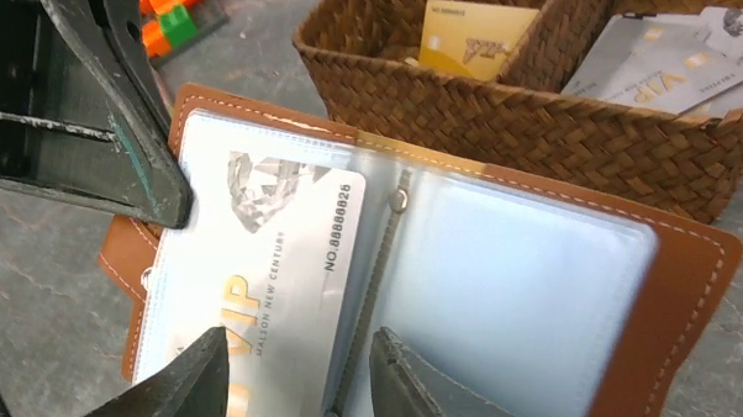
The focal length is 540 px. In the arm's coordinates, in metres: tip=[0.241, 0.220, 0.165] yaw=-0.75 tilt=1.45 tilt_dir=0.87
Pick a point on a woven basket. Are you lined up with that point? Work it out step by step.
Woven basket: at (662, 158)
Where the gripper would land if it went straight down: (299, 337)
Offset right in the picture ~ 0.137 m
Offset up in the picture ~ 0.108 m
Picture right, in the arm's axes = (cos(yaw), sin(yaw)) = (cos(-0.75), sin(-0.75)) = (0.732, -0.682)
Picture up, in the arm's axes = (-sin(yaw), cos(yaw)) = (0.682, 0.732)
Move = offset right * picture right + offset up * picture up = 0.137 * (0.732, -0.682) + 0.108 * (0.682, 0.732) = (0.174, -0.014) m
New position = tip + move = (0.241, 0.220) + (0.174, -0.014) = (0.415, 0.206) m
Length of the move = sqrt(0.174**2 + (-0.014)**2) = 0.175 m
Lined up (within 0.02 m)? 0.175 >= 0.02, so no
